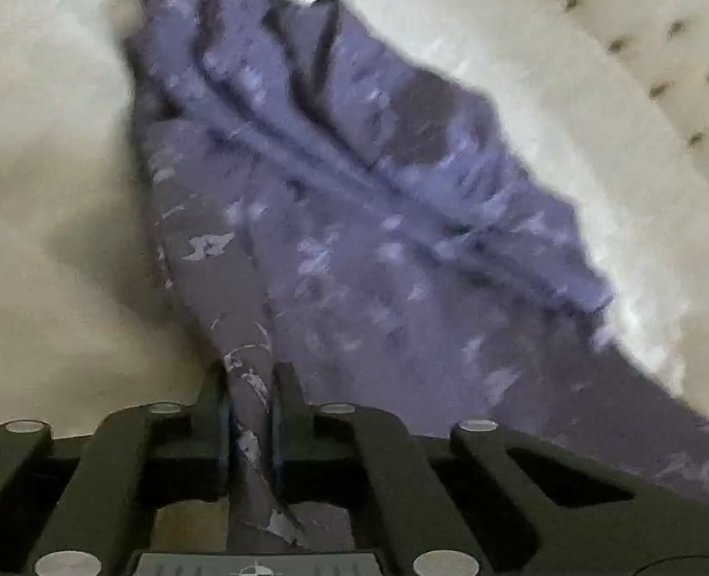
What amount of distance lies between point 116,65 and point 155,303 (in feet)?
0.505

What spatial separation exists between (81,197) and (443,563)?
234 mm

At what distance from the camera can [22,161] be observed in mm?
242

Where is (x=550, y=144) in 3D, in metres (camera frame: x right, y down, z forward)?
(0.281, -0.194, 0.862)

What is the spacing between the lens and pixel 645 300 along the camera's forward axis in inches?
29.61

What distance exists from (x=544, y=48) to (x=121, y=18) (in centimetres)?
101.1

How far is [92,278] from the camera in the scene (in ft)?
0.778

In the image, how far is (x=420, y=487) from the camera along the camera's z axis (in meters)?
0.085

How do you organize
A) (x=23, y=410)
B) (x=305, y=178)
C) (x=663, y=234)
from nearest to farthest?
(x=23, y=410)
(x=305, y=178)
(x=663, y=234)

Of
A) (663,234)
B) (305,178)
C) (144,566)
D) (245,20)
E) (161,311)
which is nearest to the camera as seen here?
(144,566)

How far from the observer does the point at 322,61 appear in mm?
444

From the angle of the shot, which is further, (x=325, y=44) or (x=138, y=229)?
(x=325, y=44)

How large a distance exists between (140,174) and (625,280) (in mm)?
633

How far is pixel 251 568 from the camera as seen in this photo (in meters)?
0.067

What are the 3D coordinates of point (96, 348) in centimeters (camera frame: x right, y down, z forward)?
(-9.4, 2.4, 22.3)

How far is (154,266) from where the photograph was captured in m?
0.259

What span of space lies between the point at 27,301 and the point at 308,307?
0.398ft

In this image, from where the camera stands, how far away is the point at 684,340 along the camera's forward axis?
757 millimetres

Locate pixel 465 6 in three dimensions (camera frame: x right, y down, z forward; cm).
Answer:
(20.9, -48.8, 104.7)

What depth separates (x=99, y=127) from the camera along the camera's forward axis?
0.916ft

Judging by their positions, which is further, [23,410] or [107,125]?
[107,125]

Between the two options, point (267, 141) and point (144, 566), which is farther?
point (267, 141)

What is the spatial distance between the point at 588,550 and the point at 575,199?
77.0cm
